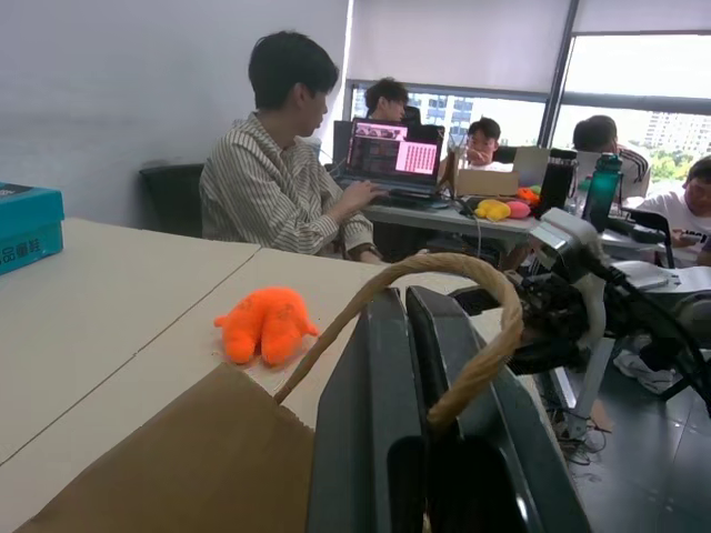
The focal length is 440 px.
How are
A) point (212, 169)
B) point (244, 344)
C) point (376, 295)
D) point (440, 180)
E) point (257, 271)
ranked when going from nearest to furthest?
point (376, 295)
point (244, 344)
point (257, 271)
point (212, 169)
point (440, 180)

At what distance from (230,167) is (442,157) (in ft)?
2.298

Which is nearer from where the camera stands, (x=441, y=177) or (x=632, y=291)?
(x=632, y=291)

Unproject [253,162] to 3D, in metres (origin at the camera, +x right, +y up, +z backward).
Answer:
(-0.223, 0.244, -0.988)

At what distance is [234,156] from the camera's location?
97.9 cm

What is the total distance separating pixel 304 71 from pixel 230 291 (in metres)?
0.585

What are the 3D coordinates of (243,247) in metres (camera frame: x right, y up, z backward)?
(-0.210, 0.045, -0.848)

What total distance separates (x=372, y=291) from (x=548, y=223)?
0.923ft

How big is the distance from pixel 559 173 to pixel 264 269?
2.829 ft

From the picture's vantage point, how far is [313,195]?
1135 mm

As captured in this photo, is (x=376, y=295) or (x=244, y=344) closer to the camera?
(x=376, y=295)

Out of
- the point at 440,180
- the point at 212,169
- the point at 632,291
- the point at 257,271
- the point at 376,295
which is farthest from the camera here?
the point at 440,180

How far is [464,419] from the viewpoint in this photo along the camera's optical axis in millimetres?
59

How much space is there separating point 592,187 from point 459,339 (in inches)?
45.08

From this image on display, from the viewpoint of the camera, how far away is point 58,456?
0.332m

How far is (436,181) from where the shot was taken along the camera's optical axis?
138.2 cm

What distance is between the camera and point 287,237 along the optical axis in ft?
3.301

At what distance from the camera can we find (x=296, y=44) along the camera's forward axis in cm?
95.8

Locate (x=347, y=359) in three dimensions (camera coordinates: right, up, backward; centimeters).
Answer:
(-0.1, -1.5, -7.5)

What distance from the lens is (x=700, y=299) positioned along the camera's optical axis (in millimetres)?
313

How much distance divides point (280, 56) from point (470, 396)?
1029 mm

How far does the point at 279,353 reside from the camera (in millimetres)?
458

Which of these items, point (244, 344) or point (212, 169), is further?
point (212, 169)
